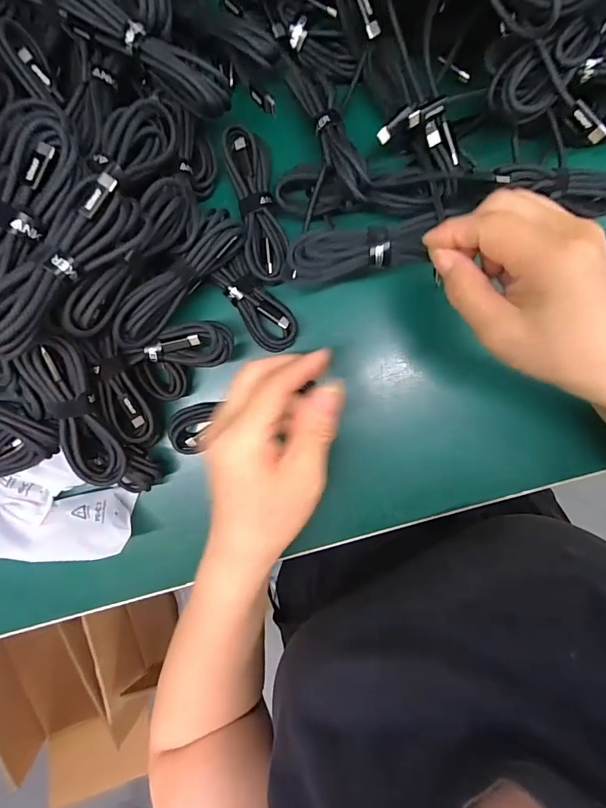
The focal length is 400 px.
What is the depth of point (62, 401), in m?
0.244
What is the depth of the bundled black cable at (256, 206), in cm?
29.3
